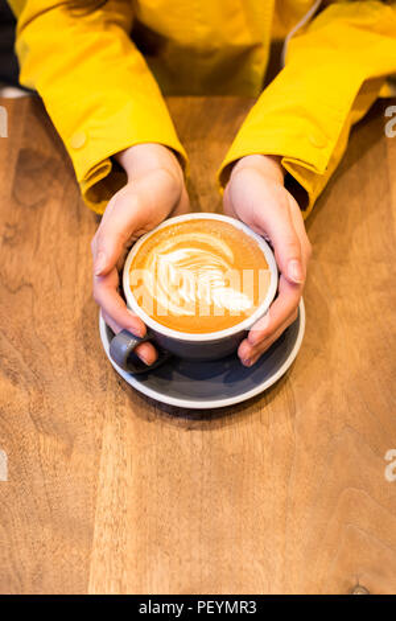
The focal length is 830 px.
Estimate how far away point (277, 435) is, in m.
0.605
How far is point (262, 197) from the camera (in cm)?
64.2
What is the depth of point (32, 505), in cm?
58.9
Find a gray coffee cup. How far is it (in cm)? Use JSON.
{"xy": [184, 338], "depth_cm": 57.6}
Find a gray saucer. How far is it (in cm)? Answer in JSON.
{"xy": [213, 374], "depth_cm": 62.0}
